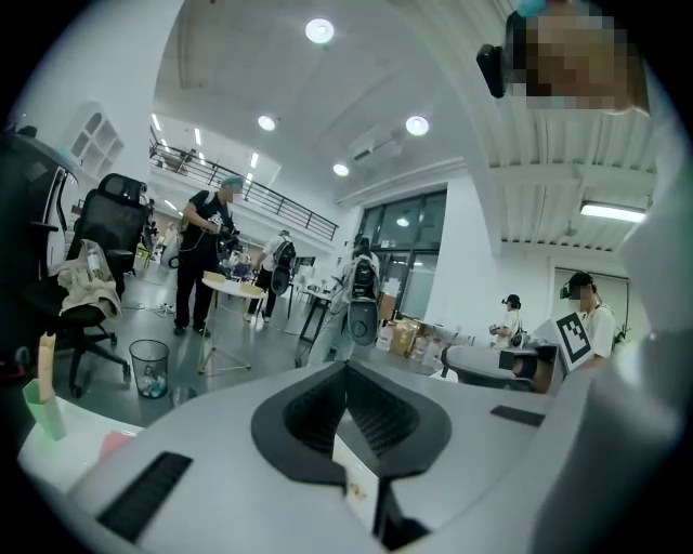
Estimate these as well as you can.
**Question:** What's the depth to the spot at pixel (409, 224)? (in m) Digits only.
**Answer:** 4.83

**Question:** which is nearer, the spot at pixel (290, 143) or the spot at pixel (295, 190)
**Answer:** spot at pixel (290, 143)

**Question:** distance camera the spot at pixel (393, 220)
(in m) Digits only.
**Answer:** 5.40

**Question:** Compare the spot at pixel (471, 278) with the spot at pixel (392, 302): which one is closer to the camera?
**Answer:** spot at pixel (471, 278)

